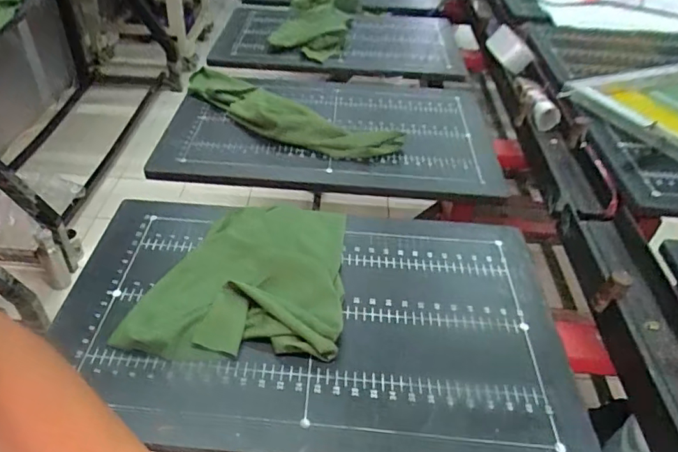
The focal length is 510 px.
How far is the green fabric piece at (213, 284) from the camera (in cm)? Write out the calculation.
Endpoints: (112, 332), (342, 334)
Real span ≈ 30.0 cm
Span in the image = sqrt((342 - 112)^2 + (334 - 332)^2) = 230 px
Depth = focal length * real span / span in the image = 510 * 30.0 / 230 = 66.5 cm
